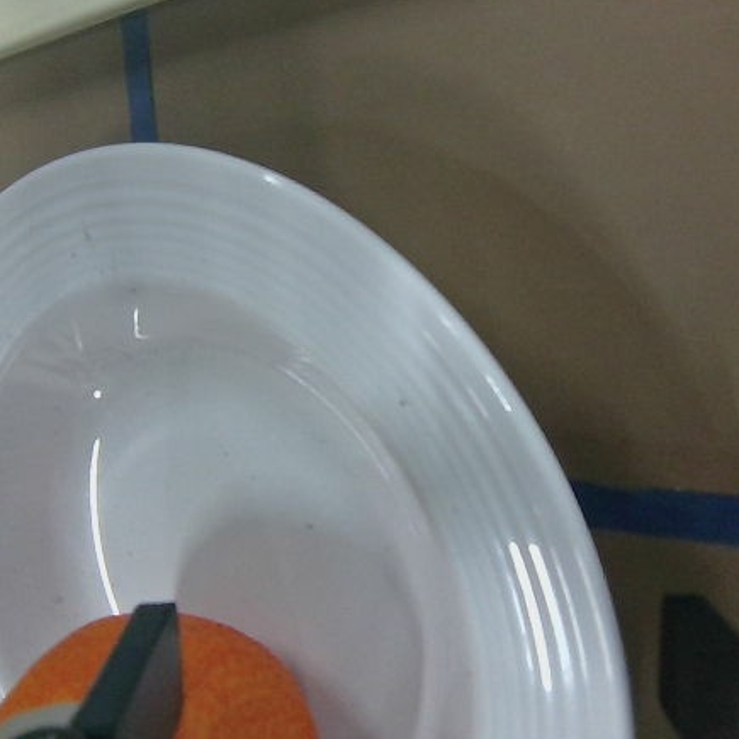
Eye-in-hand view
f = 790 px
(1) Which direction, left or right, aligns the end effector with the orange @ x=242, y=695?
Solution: left
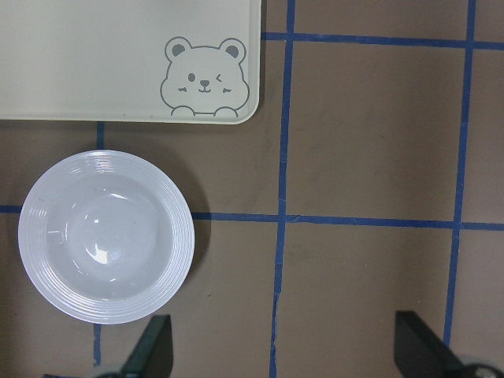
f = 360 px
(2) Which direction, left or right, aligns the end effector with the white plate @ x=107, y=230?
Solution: left
